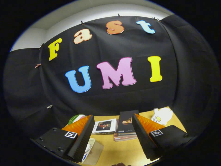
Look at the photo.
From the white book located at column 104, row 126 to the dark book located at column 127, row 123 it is 8.2 inches.
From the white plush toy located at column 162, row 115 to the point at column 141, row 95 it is 15.4 inches.
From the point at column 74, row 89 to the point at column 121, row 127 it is 28.6 inches.
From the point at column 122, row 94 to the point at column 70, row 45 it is 36.9 inches.
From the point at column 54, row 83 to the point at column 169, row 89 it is 59.7 inches.
